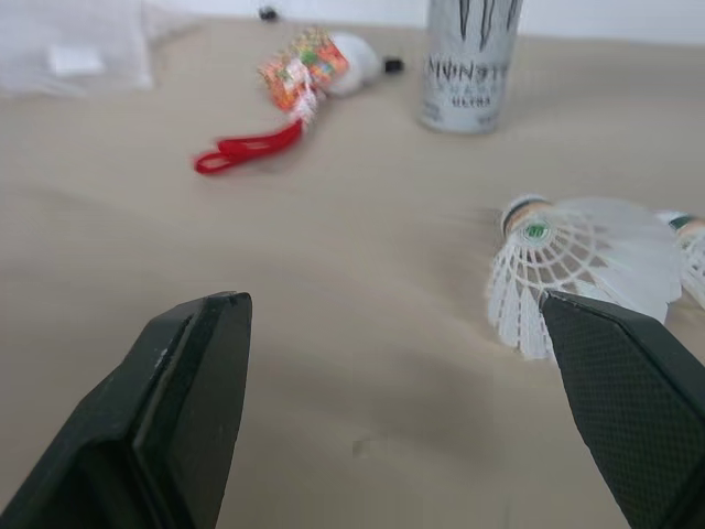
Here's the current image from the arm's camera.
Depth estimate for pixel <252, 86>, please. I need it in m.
Roughly 0.360 meters from the viewpoint.
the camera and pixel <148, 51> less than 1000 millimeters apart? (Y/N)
Y
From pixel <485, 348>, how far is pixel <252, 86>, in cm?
About 30.4 centimeters apart.
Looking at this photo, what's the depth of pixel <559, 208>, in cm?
About 17.3 centimeters from the camera.
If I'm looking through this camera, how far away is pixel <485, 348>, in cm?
Estimated at 15.0 centimeters.
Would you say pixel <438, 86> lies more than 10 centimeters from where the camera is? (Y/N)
Y
